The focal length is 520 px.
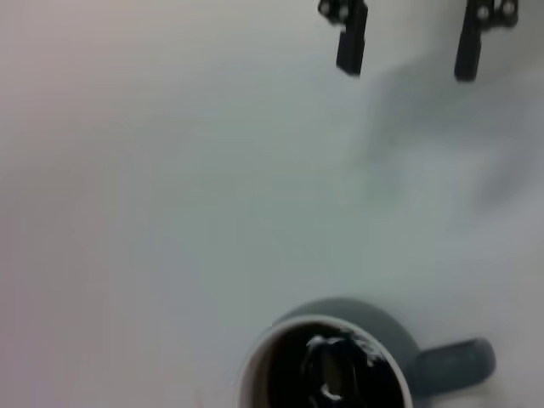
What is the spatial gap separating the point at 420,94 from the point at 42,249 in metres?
0.285

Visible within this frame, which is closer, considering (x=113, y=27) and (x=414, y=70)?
(x=414, y=70)

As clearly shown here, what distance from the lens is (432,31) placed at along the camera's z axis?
319 millimetres

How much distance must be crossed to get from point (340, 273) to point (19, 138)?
26.8 cm

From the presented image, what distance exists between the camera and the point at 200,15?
0.371 m

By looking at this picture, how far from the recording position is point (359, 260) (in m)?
0.314

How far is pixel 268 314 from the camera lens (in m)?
0.326

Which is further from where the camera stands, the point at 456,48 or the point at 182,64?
the point at 182,64

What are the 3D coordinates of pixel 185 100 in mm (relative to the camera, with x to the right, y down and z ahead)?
(-57, -74, 365)

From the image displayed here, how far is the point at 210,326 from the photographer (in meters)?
0.336

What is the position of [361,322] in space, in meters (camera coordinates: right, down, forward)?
(0.056, 0.069, 0.307)

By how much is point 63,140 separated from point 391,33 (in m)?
0.247

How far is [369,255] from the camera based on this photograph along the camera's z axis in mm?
312

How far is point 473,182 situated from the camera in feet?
0.987

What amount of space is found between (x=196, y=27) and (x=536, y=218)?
0.830 feet

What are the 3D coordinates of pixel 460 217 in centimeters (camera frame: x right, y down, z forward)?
(11.2, 0.6, 30.0)

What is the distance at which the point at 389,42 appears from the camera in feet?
1.071

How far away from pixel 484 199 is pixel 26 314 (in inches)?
12.60

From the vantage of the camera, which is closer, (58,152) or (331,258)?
(331,258)

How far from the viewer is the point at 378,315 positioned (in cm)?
30.5

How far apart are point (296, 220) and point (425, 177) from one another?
8.2cm
